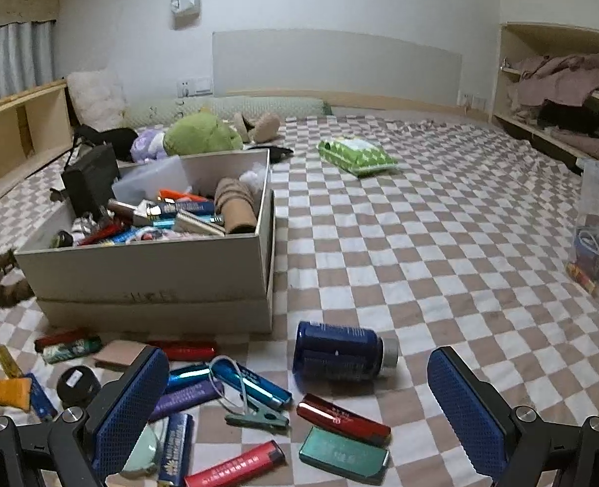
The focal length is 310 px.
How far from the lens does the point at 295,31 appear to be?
1.097 m

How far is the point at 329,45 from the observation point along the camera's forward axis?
1.140 meters

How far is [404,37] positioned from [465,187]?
0.938 meters

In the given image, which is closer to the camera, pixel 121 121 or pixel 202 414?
pixel 202 414

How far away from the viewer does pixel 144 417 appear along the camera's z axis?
0.080 m

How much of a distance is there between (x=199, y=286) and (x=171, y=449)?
149 millimetres

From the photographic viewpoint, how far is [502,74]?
3.746ft

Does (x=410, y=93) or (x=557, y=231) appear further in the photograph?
(x=410, y=93)

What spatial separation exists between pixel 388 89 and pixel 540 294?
3.994 ft

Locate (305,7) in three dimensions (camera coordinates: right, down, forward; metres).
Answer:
(0.025, -1.024, 1.034)

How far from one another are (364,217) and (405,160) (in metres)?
0.357

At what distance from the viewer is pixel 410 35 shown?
1.104 meters

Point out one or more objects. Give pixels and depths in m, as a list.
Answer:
- bottle (340, 356): 0.239 m
- tissue pack (357, 158): 0.650 m

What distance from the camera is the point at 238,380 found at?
25.1 centimetres

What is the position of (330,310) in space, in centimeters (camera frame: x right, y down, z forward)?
(3.5, 7.5, 33.7)

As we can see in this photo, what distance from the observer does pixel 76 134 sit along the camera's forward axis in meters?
0.592

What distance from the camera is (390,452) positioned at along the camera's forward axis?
0.194m

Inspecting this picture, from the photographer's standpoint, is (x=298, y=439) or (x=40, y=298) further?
(x=40, y=298)
